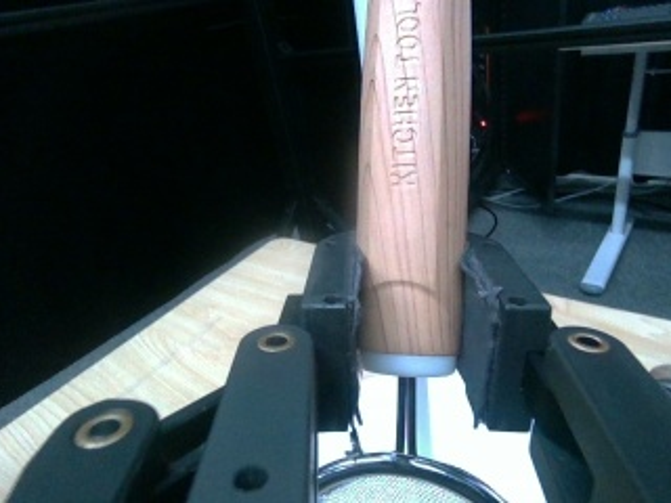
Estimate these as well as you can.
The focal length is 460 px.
Depth to the wooden handle at column 412, row 189, please.
A. 1.9 in B. 3.6 in
B
Depth to the point at column 623, row 235, please.
A. 28.1 in B. 13.6 in C. 120.3 in D. 58.1 in
D
Depth to the point at column 338, row 216, please.
A. 35.9 in B. 108.2 in C. 187.9 in D. 62.4 in
D
Depth to the point at column 655, row 110, please.
A. 57.4 in B. 29.7 in
A
Depth to the point at column 13, row 298, please.
A. 67.7 in B. 38.9 in C. 117.9 in
B
Depth to the point at column 147, row 344, please.
A. 47.2 in B. 21.8 in C. 32.1 in
B
